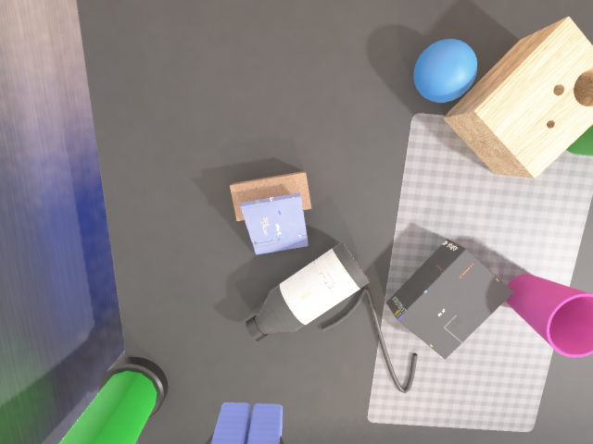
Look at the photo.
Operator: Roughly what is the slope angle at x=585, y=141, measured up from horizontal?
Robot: Approx. 88°
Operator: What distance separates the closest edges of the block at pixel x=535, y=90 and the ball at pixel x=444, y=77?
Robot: Approx. 0.5 inches
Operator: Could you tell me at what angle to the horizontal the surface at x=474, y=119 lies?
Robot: Approx. 89°
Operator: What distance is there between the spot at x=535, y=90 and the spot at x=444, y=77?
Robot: Approx. 3.6 inches
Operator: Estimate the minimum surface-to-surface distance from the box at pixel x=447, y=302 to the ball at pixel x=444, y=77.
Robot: Approx. 6.8 inches
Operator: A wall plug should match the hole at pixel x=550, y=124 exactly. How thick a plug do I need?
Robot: Approx. 0.4 inches
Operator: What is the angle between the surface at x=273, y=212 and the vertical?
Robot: Approx. 55°
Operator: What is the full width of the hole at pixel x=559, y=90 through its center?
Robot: Approx. 0.5 inches
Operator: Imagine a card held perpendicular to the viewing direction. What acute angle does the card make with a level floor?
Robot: Approx. 11°
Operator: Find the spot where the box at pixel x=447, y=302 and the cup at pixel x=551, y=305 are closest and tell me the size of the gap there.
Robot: Approx. 0.8 inches
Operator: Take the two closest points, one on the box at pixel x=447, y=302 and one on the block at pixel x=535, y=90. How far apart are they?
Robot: Approx. 4.0 inches
